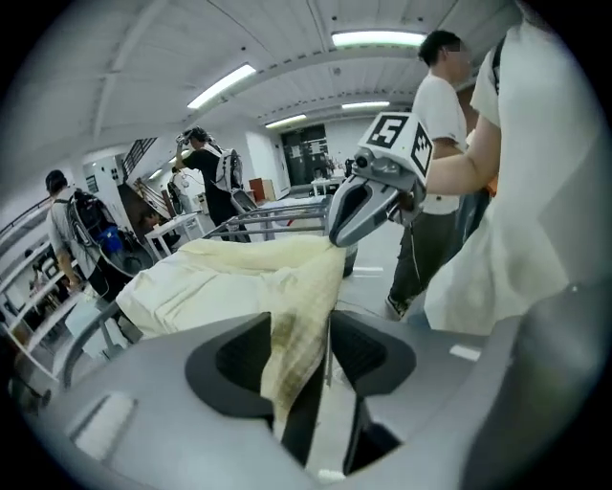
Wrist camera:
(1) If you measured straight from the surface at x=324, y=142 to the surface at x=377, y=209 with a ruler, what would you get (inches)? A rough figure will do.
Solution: 252 in
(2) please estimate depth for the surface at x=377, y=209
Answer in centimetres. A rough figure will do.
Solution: 16 cm
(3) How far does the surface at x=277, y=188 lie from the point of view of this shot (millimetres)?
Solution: 5214 mm
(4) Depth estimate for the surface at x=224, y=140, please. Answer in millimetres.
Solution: 3517 mm
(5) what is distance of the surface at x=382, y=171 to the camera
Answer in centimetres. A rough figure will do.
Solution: 16 cm
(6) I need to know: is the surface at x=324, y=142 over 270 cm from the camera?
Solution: Yes
